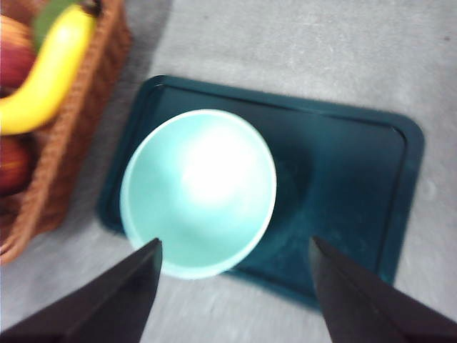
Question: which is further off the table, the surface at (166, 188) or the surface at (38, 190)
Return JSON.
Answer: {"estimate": "surface at (38, 190)"}

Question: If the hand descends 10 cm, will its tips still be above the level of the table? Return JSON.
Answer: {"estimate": true}

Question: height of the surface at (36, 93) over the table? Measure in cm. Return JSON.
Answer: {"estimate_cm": 5.3}

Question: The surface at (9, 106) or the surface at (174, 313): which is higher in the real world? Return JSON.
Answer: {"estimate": "surface at (9, 106)"}

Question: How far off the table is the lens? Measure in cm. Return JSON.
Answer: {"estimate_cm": 27.4}

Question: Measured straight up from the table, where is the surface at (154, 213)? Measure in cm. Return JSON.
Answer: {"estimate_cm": 3.4}

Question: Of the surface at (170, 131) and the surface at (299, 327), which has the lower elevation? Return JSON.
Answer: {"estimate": "surface at (299, 327)"}

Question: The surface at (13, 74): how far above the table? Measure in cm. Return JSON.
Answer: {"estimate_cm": 5.1}

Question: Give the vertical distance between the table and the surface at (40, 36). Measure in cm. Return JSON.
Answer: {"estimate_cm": 5.8}

